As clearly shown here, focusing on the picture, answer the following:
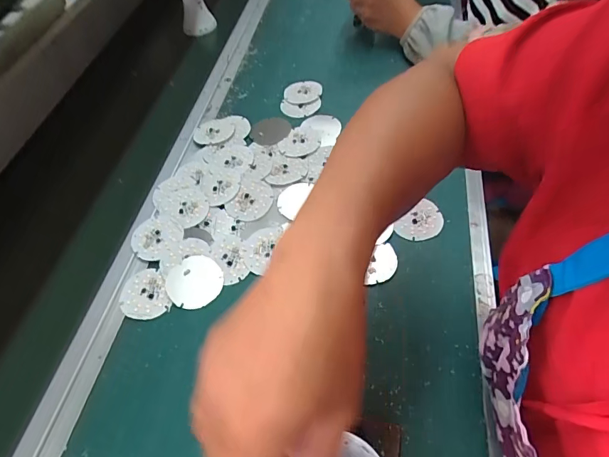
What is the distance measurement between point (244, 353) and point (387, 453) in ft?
0.75

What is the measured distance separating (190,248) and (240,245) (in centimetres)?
5.8

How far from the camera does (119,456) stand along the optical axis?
35.5 centimetres

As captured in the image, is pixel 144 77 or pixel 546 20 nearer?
pixel 546 20

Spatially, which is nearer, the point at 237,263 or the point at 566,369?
the point at 566,369

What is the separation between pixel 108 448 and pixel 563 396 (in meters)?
0.36

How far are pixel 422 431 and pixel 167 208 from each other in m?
0.38

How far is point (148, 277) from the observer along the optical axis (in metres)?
0.46

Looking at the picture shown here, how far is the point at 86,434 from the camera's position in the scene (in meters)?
0.37

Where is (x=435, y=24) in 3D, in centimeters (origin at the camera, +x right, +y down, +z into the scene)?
(20.0, -31.2, 62.1)

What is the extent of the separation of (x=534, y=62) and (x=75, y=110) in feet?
2.67

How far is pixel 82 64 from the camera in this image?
721mm

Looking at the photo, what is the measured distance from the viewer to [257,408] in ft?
0.50

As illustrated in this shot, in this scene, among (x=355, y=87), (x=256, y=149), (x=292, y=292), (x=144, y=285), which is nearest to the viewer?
(x=292, y=292)

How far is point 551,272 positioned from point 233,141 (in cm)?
45.3

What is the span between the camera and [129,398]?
38.5cm

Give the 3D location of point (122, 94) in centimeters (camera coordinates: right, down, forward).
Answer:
(-35.0, -25.8, 78.0)

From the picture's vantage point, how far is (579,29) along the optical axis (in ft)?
0.69

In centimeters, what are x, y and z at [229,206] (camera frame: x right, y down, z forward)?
(-9.5, -2.7, 51.2)

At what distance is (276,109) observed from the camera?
0.66 metres

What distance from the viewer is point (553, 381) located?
23.3cm

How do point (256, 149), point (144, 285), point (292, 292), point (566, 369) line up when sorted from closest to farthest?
point (292, 292)
point (566, 369)
point (144, 285)
point (256, 149)

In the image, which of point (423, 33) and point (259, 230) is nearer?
point (259, 230)
